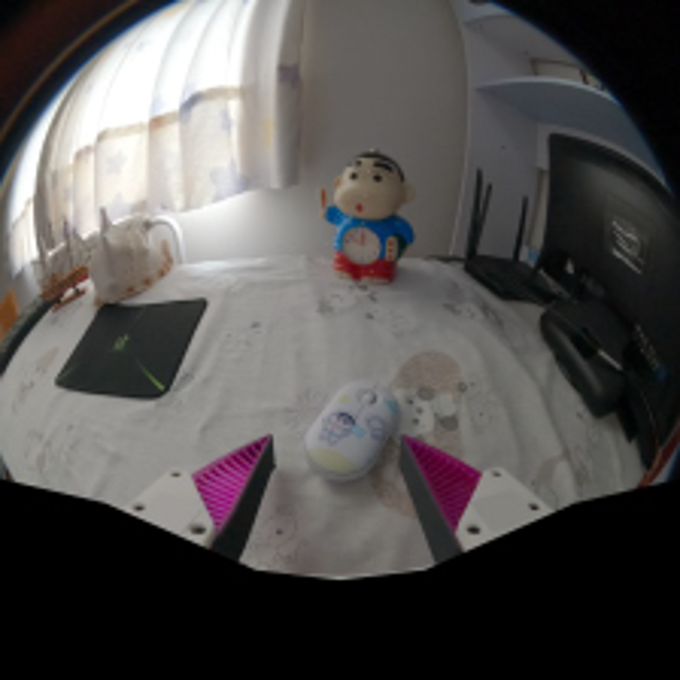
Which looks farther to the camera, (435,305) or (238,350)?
(435,305)

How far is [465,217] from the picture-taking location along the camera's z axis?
2.133 ft

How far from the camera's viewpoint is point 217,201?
538 mm

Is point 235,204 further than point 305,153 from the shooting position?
Yes

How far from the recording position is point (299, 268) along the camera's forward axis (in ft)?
1.568

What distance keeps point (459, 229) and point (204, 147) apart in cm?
72.3

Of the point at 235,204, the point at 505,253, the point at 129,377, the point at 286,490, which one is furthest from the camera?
the point at 505,253

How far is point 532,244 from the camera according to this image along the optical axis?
69.7 cm

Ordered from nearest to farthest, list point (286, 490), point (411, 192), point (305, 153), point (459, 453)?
point (286, 490) → point (459, 453) → point (411, 192) → point (305, 153)

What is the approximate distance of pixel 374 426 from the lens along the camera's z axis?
0.674 ft

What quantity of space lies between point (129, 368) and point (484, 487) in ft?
1.207

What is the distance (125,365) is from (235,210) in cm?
57.4

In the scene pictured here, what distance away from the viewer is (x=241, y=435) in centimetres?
21.2

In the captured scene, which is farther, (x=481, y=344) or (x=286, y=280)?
(x=286, y=280)

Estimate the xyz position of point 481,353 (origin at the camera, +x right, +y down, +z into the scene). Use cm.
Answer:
(18.5, 1.9, 31.5)

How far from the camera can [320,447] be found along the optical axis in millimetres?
188

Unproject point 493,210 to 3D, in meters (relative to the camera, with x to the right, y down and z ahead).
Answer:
(0.464, -0.388, 0.637)

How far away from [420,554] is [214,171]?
746 millimetres

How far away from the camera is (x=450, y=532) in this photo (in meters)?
0.063

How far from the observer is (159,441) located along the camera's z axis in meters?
0.191

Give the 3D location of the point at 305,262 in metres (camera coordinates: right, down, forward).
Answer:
(-0.068, -0.148, 0.498)

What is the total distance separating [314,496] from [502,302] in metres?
0.459

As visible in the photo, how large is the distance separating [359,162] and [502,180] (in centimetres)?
55.8
